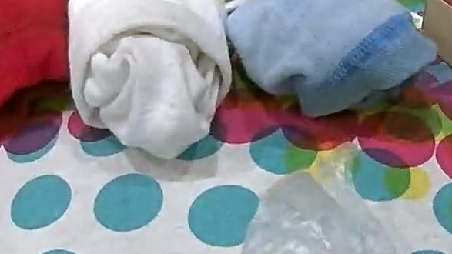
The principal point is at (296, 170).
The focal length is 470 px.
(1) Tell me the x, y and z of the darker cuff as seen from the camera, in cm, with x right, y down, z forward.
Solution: [2.6, -3.9, 14.9]
